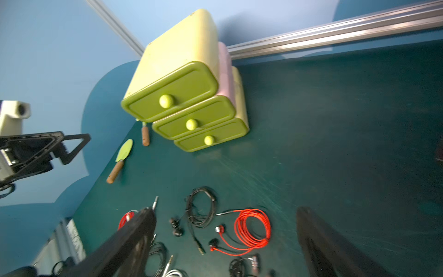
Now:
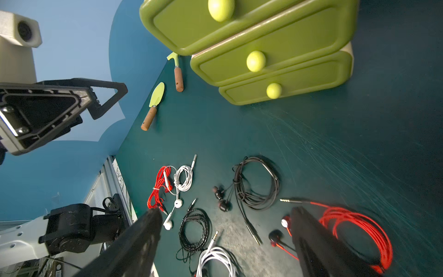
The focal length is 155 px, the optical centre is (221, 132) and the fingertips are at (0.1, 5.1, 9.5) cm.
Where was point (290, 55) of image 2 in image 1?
[211, 120]
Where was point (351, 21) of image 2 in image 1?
[231, 106]
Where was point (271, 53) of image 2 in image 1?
[200, 120]
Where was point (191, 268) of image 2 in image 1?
out of view
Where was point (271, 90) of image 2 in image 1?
[207, 140]
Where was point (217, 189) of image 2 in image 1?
[173, 220]
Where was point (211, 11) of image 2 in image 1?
[161, 104]
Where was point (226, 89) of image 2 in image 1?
[179, 141]
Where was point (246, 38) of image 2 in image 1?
[185, 112]
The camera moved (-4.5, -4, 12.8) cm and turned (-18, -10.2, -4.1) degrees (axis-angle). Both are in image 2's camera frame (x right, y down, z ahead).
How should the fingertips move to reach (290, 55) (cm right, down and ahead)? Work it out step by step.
Match in image 1: (211, 120)
Lens distortion: small
Without the rotation = (211, 120) rotated by (18, 10.2, 4.1) degrees = (242, 68)
Parallax in x = 242 - 290 = -48 px
Pixels from centre = 242 - 221 = 21 px
Depth = (focal length * move right - pixels from centre * move ahead) / parallax = (155 * (-4.5) - 21 * 12.8) / (-48) = (-697.5 - 268.8) / (-48) = -966.3 / (-48) = 20.1 cm
Right of the camera: about 9.0 cm
Down from the camera: about -9.1 cm
Offset = (right, down, depth) - fingertips = (9.0, -9.1, 20.1) - (0.1, 5.1, 9.5) = (8.9, -14.2, 10.6) cm
Is that point where the fingertips would close? no
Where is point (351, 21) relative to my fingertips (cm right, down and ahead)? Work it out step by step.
Match in image 1: (231, 106)
Lens distortion: small
Without the rotation = (231, 106) rotated by (18, 10.2, 4.1) degrees = (266, 51)
Parallax in x = 266 - 351 = -85 px
Pixels from centre = 266 - 221 = 45 px
Depth = (focal length * move right - pixels from centre * move ahead) / parallax = (155 * (-4.5) - 45 * 12.8) / (-85) = (-697.5 - 576) / (-85) = -1273.5 / (-85) = 15.0 cm
Right of the camera: about 12.7 cm
Down from the camera: about -10.0 cm
Offset = (right, down, depth) - fingertips = (12.7, -10.0, 15.0) - (0.1, 5.1, 9.5) = (12.6, -15.1, 5.5) cm
Is that point where the fingertips would close? no
